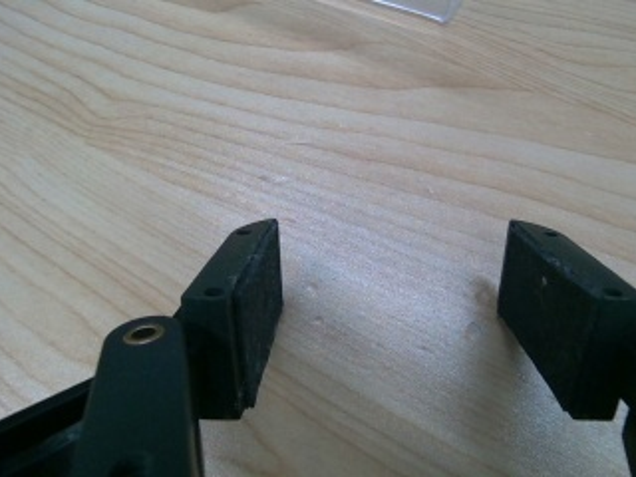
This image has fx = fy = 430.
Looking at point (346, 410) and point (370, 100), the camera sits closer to point (346, 410).
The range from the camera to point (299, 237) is 118 mm.
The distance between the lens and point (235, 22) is 166 mm.
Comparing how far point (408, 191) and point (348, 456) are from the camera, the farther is point (408, 191).
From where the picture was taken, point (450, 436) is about 91 mm away.
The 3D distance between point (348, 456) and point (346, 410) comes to 9 mm.
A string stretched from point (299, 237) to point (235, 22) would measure 99 mm.
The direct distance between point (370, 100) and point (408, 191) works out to 38 mm.
